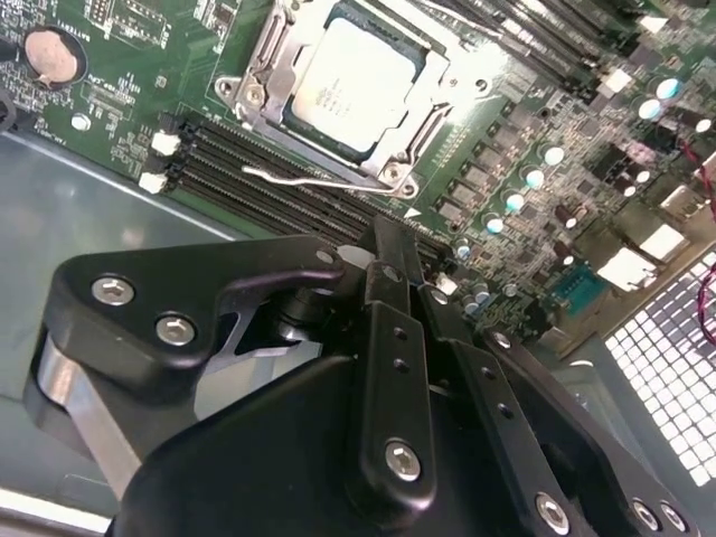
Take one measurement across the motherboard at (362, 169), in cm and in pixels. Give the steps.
Physical span ≈ 27.3 cm
Edges: (109, 169), (702, 169)
Span in the image = 702 - 109 = 593 px
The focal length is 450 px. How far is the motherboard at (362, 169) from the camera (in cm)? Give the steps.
Distance from the camera = focal length * physical span / span in the image = 450 * 27.3 / 593 = 20.7 cm
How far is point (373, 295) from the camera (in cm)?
11.0
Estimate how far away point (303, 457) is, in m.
0.066
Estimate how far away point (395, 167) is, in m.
0.204
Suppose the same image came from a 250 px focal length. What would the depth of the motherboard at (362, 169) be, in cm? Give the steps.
Distance from the camera = focal length * physical span / span in the image = 250 * 27.3 / 593 = 11.5 cm
